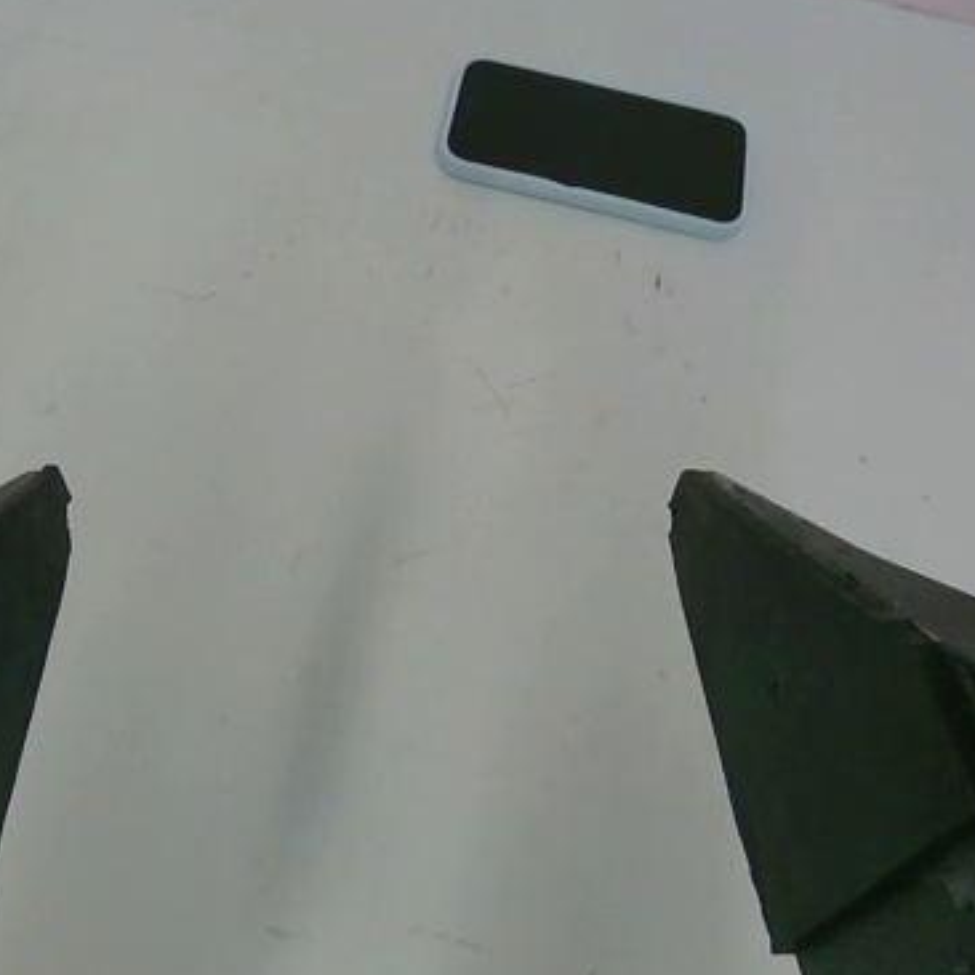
[request] Along its longest axis, how long is the phone @ (539, 134)? Round it.
[reply] 0.15 m
[request] depth from camera for the phone @ (539, 134)
Round it.
[reply] 0.50 m
